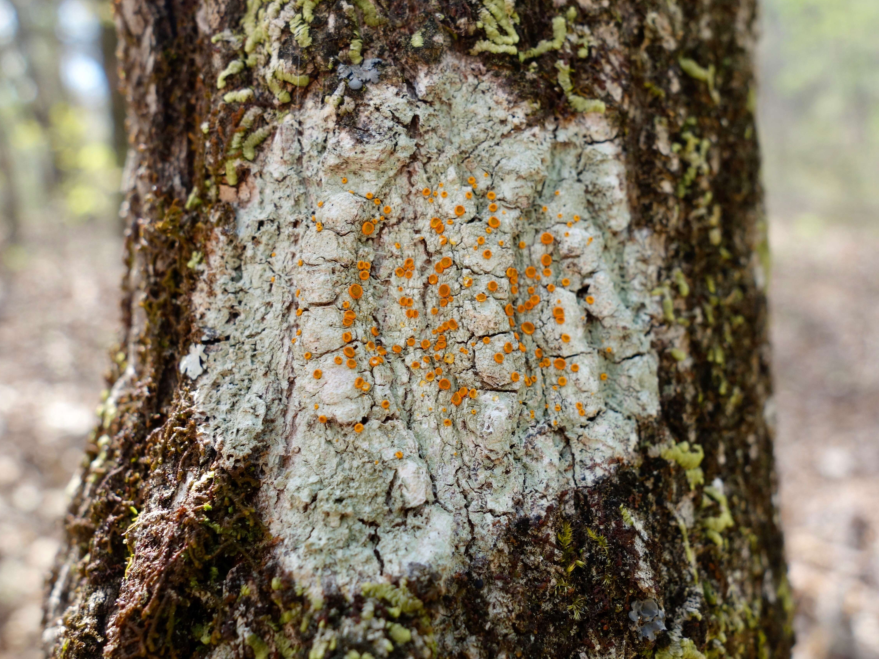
> How wide do my fingers need to spread to hold the white lichen crust?
9.2 cm
